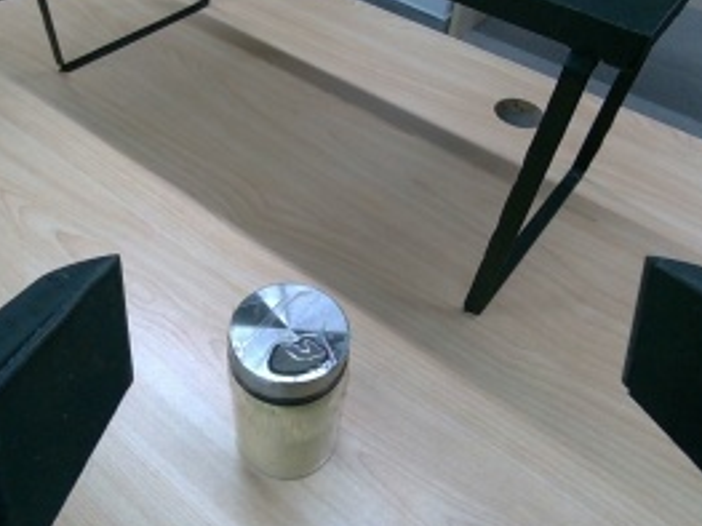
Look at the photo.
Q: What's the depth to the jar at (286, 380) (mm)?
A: Around 259mm.
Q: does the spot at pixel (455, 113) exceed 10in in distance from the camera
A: yes
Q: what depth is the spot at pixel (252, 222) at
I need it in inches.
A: Depth: 18.7in.
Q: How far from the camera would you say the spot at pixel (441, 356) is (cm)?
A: I'd say 40.8cm.
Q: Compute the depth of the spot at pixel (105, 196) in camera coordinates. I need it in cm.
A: Maybe 47.7cm.
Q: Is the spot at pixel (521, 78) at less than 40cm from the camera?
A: no
